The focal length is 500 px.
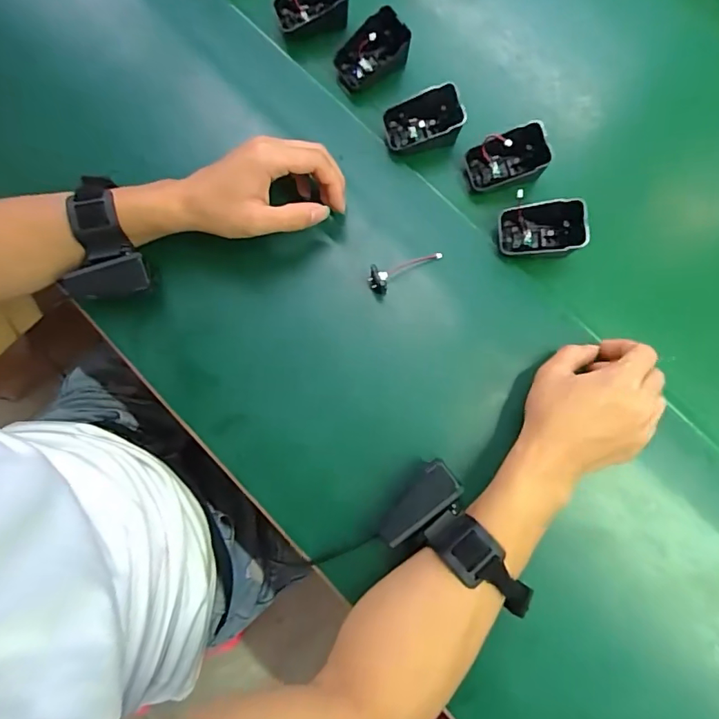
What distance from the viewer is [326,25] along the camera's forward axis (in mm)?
489

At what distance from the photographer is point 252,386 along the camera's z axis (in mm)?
422

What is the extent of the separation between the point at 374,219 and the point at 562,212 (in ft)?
0.53

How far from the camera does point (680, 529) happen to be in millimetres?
406

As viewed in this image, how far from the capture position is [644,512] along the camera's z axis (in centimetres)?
41.0

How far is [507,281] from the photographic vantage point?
434 mm

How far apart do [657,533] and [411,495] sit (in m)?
0.21

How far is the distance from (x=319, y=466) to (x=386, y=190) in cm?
25.4

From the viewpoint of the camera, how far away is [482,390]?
0.41 m

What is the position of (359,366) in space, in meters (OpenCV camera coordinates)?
(0.000, 0.006, 0.427)

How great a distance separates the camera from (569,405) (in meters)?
0.36

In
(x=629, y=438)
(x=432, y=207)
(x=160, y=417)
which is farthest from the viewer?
(x=160, y=417)

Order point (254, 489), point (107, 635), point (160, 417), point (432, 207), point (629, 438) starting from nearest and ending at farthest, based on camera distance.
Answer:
point (107, 635) → point (629, 438) → point (254, 489) → point (432, 207) → point (160, 417)

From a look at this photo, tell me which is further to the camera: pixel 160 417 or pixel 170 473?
pixel 160 417

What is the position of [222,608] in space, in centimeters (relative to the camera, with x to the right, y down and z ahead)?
(-13.5, 24.5, 49.0)

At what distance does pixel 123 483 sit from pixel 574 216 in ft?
1.45

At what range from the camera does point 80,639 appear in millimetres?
235

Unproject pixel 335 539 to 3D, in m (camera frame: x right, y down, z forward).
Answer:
(-0.019, 0.142, 0.391)

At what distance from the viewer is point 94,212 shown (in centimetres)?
38.4

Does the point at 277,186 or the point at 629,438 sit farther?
the point at 277,186

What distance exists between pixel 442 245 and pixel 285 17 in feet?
0.90

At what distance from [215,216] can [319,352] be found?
0.14 metres

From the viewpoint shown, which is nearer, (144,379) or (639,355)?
(639,355)
